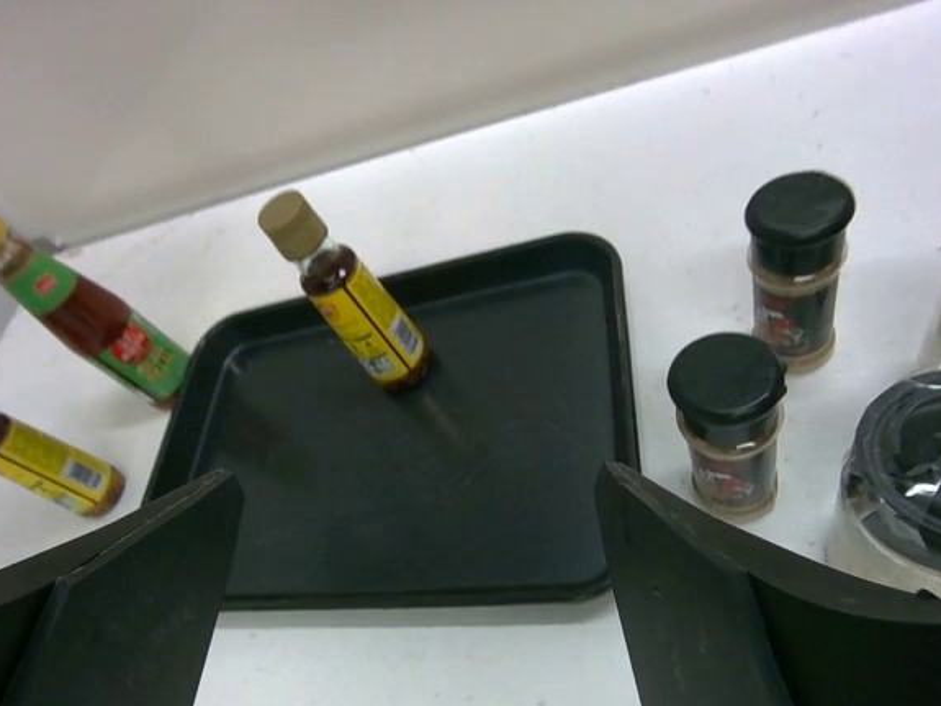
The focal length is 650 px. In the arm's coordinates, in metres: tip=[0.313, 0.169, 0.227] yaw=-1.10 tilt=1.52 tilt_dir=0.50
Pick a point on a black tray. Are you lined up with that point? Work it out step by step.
Black tray: at (444, 492)
Going straight down, the gripper lands at: (611, 679)
Offset right in the picture ≈ -0.081 m
Offset up in the picture ≈ 0.113 m
Picture right, in the arm's axes = (cos(yaw), sin(yaw)) = (cos(-1.10), sin(-1.10)) = (0.454, -0.891)
Picture up, in the arm's axes = (-sin(yaw), cos(yaw)) = (0.891, 0.454)
Move = offset right × picture right + offset up × picture up = -0.081 × (0.454, -0.891) + 0.113 × (0.891, 0.454) = (0.064, 0.123) m
Target = tip + move = (0.313, 0.169) + (0.064, 0.123) = (0.377, 0.292) m
Length of the move = √(0.064² + 0.123²) = 0.139 m
Lined up (within 0.02 m)? 0.139 ≥ 0.02, so no
